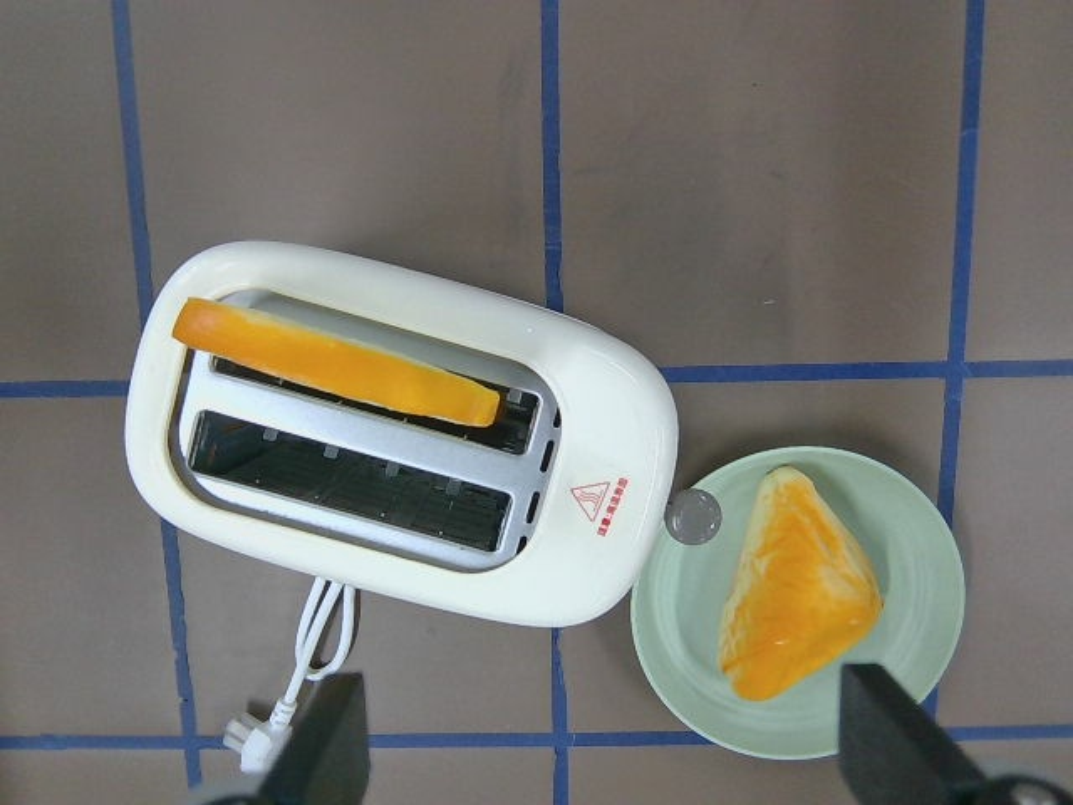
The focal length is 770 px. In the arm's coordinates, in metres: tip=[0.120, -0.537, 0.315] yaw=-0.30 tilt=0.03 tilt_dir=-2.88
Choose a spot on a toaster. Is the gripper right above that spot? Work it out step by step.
Toaster: at (523, 519)
Where the gripper would land: (581, 506)
Offset right in the picture ≈ -0.024 m
Offset up in the picture ≈ -0.006 m
Picture right, in the arm's axes = (cos(yaw), sin(yaw)) = (cos(-0.30), sin(-0.30)) = (0.955, -0.296)
Picture up, in the arm's axes = (-sin(yaw), cos(yaw)) = (0.296, 0.955)
Move = offset right × picture right + offset up × picture up = -0.024 × (0.955, -0.296) + (-0.006) × (0.296, 0.955) = (-0.025, 0.001) m
Goal = tip + move = (0.120, -0.537) + (-0.025, 0.001) = (0.095, -0.536) m
Distance to move = √((-0.025)² + 0.001²) = 0.025 m
Lined up (within 0.02 m)? 0.025 ≥ 0.02, so no
